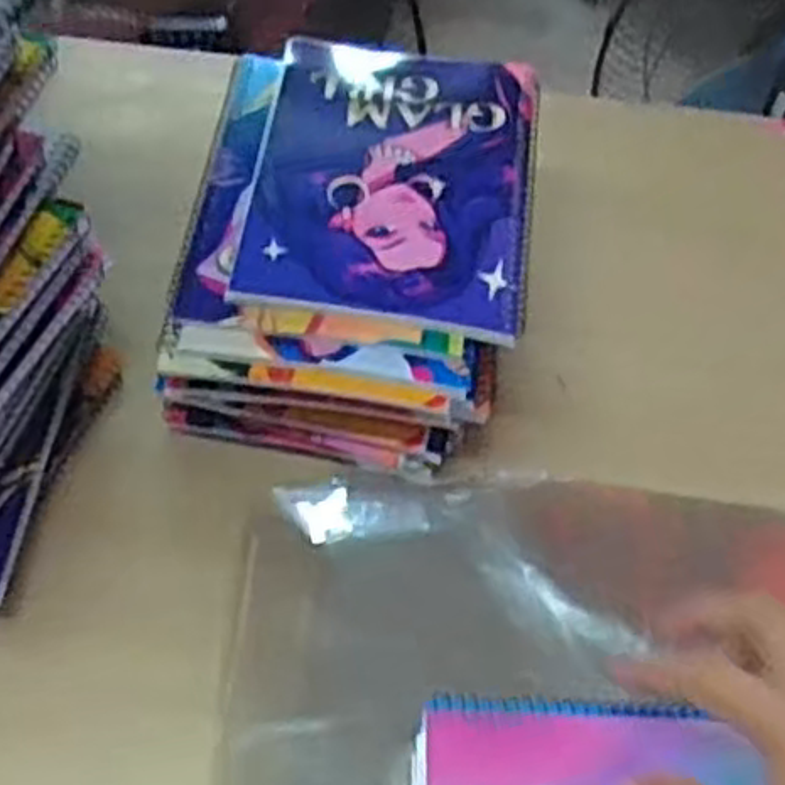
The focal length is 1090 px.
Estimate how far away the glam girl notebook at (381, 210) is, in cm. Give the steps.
Edge pixels: (255, 164), (530, 211)
Physical size ~ 15.0 cm
Apparent size = sqrt((530 - 255)**2 + (211 - 164)**2) = 279 px
Depth = focal length * physical size / apparent size = 1090 * 15.0 / 279 = 58.6 cm
